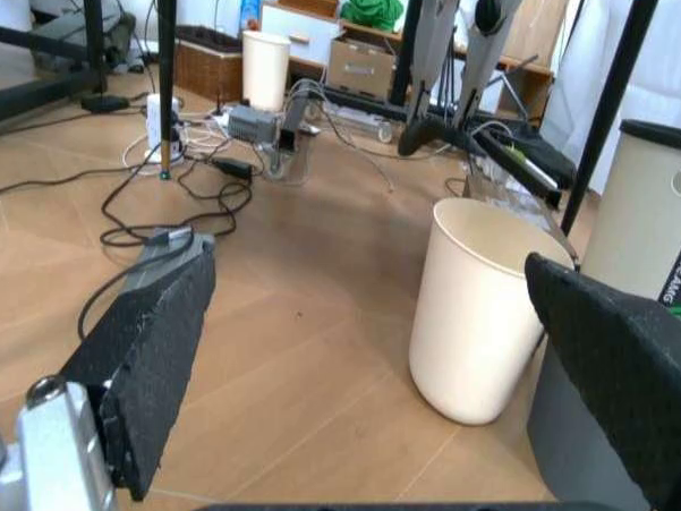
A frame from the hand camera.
The depth of point <635, 187> is 458 mm.
From the lens, the cream bin at <483, 312> is about 547 mm away.
The camera is separated from point <543, 473> by 596 mm.
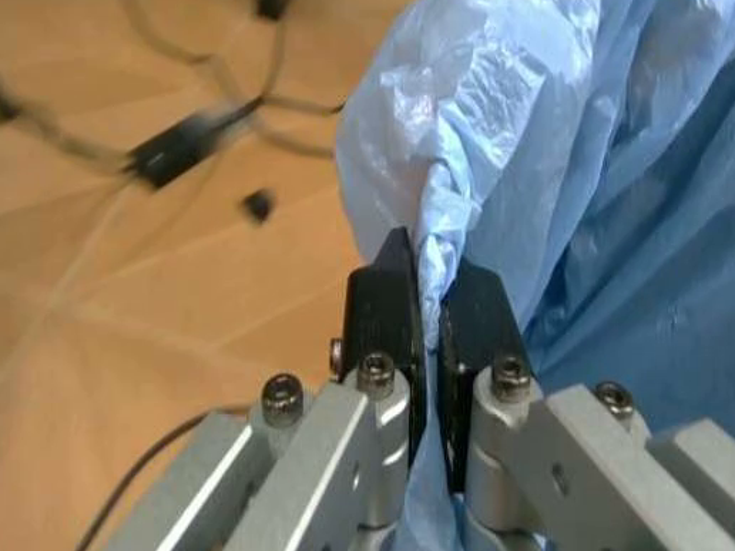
The depth of the bin at <610, 157> is 161 mm.
From the lens, point <134, 393> is about 526 mm away.
The camera is separated from point <134, 433> by 503 mm.
